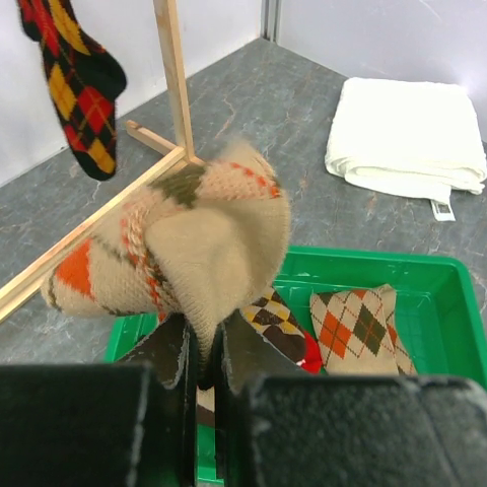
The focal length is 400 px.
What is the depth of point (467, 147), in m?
0.56
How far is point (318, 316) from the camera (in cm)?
43.8
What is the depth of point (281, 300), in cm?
44.4
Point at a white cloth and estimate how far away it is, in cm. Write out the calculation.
Position in the image: (404, 139)
Opposite edges: (333, 123), (483, 150)
Span in pixels = √((483 - 333)² + (150 - 123)²) = 152 px
Actual span ≈ 21.3 cm
Depth = focal length × actual span / span in pixels = 400 × 21.3 / 152 = 56.1 cm
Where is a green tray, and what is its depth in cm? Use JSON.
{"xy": [437, 314], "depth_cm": 45.7}
